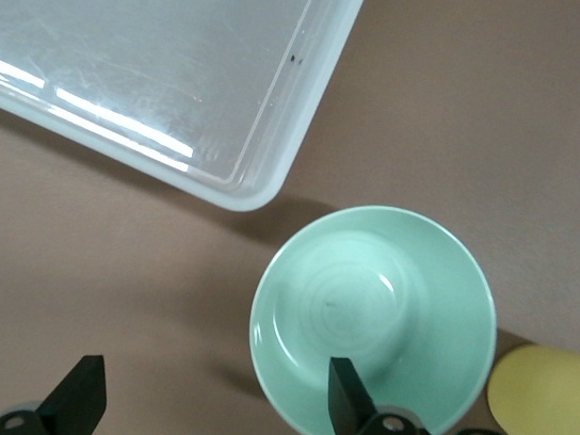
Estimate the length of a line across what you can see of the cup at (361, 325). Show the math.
Real span: about 12.0 cm
Endpoints: (250, 340), (493, 309)
Apparent span = sqrt((493 - 250)^2 + (340 - 309)^2) = 245 px
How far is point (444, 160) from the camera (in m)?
0.242
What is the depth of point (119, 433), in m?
0.234
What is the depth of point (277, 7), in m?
0.233
